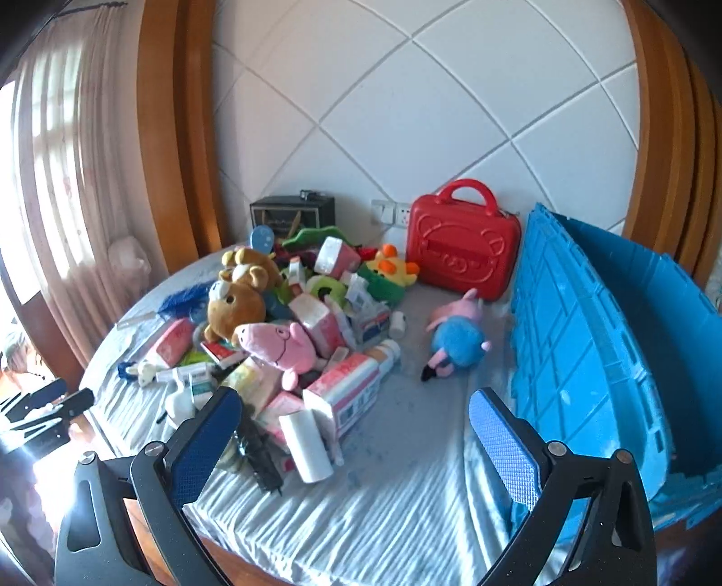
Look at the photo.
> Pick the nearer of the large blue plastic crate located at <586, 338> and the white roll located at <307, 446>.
the large blue plastic crate
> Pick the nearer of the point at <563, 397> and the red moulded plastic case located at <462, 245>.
the point at <563, 397>
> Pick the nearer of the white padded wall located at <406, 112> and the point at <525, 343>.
the point at <525, 343>
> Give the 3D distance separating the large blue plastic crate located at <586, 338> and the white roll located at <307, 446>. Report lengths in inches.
13.1 inches
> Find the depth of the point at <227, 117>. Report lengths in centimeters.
79.4 centimeters
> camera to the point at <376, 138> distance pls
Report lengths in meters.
0.725 meters
